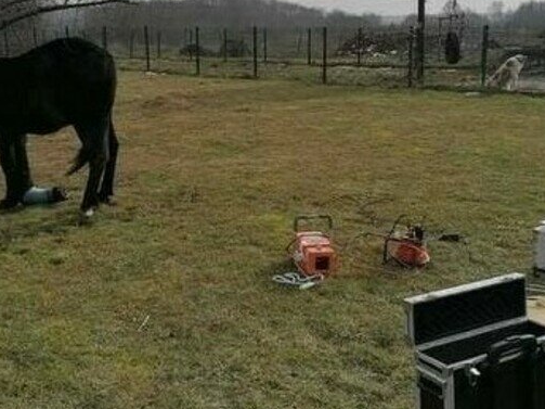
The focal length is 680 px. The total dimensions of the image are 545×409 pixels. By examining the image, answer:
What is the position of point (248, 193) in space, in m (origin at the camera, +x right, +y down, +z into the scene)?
(-0.24, -0.11, 6.76)

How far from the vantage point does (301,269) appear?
177 inches

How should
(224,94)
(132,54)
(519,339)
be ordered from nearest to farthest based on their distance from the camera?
(519,339), (224,94), (132,54)

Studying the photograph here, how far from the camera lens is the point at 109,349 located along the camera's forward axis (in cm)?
354

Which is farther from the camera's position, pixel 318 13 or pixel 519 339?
pixel 318 13

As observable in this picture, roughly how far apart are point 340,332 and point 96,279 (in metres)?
1.76

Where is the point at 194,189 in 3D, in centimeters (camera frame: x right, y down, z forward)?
(-81, -16, 702)

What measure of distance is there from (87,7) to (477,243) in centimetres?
348

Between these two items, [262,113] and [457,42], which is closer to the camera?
[262,113]

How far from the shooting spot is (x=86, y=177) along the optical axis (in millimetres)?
7774

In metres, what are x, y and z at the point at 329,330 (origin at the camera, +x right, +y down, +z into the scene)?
(0.31, 0.68, 3.74)

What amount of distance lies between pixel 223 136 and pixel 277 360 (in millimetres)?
7226

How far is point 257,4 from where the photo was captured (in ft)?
26.7

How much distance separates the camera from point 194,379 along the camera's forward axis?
325 centimetres

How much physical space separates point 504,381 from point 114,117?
11.3 metres

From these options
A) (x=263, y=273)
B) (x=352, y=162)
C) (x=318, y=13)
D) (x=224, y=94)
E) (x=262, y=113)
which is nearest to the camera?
(x=263, y=273)

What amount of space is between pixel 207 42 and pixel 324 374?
3919 cm

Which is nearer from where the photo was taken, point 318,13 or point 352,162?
point 352,162

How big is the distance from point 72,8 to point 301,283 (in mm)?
2700

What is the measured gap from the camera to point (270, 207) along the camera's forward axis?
6.24 m

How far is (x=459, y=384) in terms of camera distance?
2.20m

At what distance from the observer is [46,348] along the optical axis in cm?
354

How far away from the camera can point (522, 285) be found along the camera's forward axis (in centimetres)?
252
